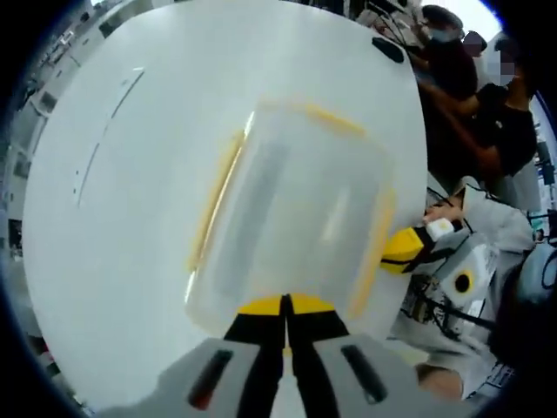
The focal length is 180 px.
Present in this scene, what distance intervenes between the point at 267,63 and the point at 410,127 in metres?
0.263

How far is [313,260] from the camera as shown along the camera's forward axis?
0.195m

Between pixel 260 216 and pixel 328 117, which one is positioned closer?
pixel 260 216

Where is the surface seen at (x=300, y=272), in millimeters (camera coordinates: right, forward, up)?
(21, 193, -70)

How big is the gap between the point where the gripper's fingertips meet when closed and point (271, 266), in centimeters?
6.7

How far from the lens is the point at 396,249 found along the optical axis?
0.150 meters

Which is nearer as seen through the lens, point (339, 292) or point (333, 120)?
point (339, 292)

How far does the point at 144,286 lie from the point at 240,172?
7.50 inches

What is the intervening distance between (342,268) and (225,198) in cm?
15.4

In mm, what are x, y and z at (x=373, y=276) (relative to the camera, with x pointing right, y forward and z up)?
(117, 201, -87)

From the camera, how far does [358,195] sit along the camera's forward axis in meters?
0.210

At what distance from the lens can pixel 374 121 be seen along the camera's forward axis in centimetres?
22.9

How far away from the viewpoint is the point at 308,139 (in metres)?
0.212

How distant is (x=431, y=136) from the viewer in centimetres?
47.9

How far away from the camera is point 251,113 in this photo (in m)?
0.209

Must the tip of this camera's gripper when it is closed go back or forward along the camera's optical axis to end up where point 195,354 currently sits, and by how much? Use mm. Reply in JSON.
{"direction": "back", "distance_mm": 80}

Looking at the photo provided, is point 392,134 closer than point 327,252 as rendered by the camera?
No

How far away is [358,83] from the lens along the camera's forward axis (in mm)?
237

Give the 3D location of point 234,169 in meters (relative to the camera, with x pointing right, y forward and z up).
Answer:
(-0.053, 0.198, 0.043)

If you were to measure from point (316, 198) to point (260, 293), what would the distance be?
0.123 metres

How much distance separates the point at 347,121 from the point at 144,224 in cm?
29.8

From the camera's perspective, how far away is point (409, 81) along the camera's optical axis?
10.42 inches

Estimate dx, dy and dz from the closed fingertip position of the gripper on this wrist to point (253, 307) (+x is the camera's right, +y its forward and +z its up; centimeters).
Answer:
(-1.2, -4.0, -0.1)

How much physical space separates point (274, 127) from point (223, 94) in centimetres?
9.2

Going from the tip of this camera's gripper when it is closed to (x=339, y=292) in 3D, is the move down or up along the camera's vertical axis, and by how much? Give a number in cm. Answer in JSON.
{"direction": "down", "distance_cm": 4.9}
